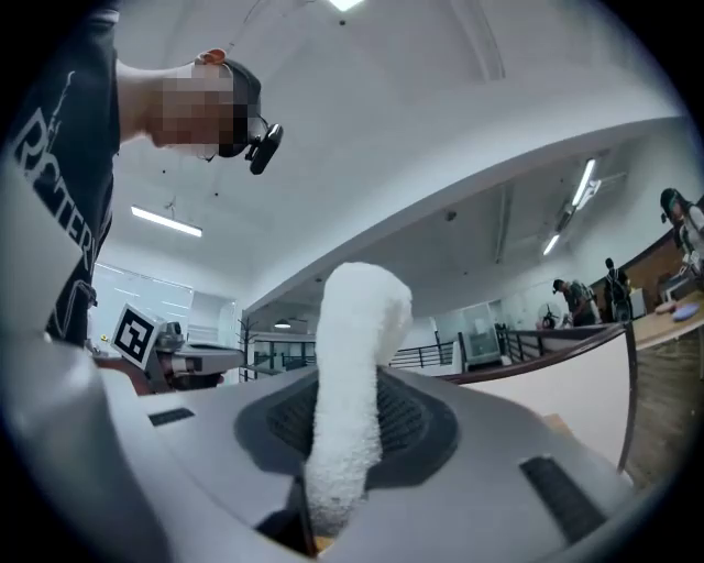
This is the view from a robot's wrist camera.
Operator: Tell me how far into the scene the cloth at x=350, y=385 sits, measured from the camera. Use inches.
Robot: I'd say 3.5in.
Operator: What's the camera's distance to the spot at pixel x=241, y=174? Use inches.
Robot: That's 80.2in.
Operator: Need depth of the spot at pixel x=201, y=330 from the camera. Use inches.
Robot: Estimated at 102.9in.
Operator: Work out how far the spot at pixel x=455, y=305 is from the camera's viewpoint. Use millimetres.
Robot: The depth is 4586mm.
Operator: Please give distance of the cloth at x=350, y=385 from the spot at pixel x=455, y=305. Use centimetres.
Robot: About 553.6cm.
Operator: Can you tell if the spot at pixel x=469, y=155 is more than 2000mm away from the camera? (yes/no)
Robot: no
